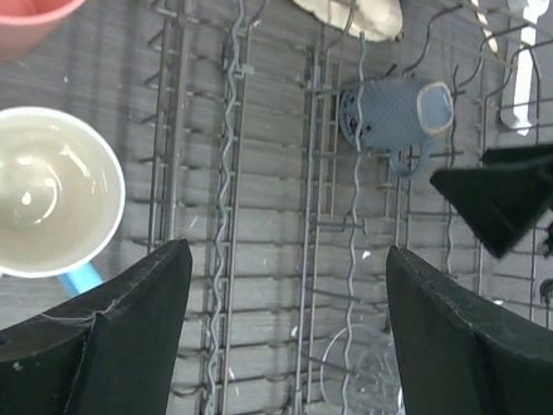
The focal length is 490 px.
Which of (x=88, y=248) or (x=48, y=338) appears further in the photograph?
(x=88, y=248)

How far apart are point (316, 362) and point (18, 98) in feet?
1.063

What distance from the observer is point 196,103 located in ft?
1.283

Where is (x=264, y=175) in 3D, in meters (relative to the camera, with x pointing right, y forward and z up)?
(-0.010, 0.424, 0.028)

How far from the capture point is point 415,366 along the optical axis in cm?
11.3

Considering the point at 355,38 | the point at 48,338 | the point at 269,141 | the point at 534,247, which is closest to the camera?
the point at 48,338

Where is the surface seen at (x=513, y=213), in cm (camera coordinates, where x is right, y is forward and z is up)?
(15.3, 31.2, -0.4)

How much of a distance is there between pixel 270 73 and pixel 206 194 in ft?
0.398

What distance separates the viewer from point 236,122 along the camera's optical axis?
0.410 meters

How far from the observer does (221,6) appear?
1.318 feet

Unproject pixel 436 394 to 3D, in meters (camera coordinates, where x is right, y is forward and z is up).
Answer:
(0.032, 0.097, -0.037)

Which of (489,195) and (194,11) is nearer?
(489,195)

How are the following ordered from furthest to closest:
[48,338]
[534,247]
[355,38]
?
[534,247] → [355,38] → [48,338]

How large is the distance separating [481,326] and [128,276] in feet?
0.244

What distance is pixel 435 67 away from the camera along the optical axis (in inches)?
21.17

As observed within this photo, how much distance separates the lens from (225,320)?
406 millimetres

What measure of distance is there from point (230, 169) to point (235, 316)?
0.400 feet

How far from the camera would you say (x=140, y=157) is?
369 mm

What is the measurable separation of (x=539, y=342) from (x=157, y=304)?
0.079m

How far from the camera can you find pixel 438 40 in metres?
0.540

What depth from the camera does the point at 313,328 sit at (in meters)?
0.453

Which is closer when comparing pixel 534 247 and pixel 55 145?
pixel 55 145

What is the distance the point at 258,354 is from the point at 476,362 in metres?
0.364
